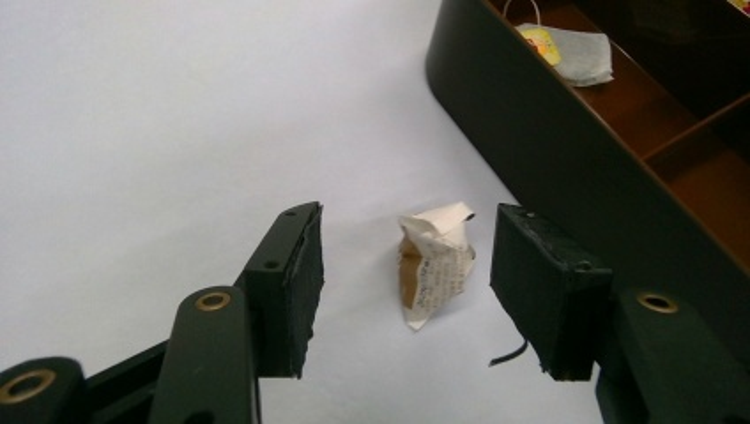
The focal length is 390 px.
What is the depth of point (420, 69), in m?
0.210
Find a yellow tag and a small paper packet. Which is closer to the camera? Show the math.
Yellow tag: pixel (540, 36), depth ~ 21.4 cm
Small paper packet: pixel (436, 262), depth ~ 13.9 cm
Depths: 13.9 < 21.4
Answer: small paper packet
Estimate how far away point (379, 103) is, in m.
0.198
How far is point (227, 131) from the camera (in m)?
0.182
